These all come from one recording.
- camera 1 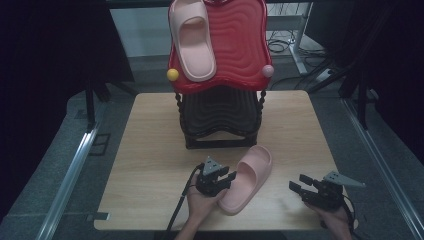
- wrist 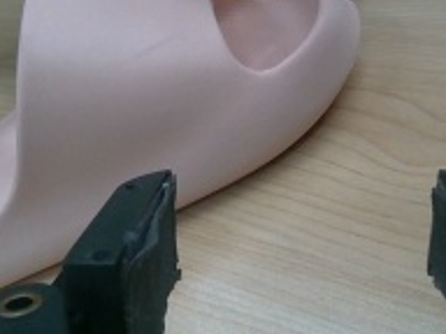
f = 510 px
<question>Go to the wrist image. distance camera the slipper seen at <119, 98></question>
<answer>In camera coordinates, the slipper seen at <119, 98> has a depth of 181 millimetres.</answer>
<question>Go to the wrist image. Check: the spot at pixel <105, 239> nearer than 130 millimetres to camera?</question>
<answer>yep</answer>
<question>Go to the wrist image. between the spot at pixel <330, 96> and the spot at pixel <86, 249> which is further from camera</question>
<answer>Comparing how far the spot at pixel <330, 96> and the spot at pixel <86, 249> are from the camera, the farther is the spot at pixel <330, 96>.</answer>
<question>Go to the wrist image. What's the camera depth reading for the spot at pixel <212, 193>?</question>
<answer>The spot at pixel <212, 193> has a depth from the camera of 209 millimetres.</answer>
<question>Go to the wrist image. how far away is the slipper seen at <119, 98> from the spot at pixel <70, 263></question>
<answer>The real-world distance between the spot at pixel <70, 263> and the slipper seen at <119, 98> is approximately 116 millimetres.</answer>
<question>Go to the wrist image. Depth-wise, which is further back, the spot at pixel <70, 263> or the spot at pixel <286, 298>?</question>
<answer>Between the spot at pixel <70, 263> and the spot at pixel <286, 298>, the more distant from the lens is the spot at pixel <286, 298>.</answer>
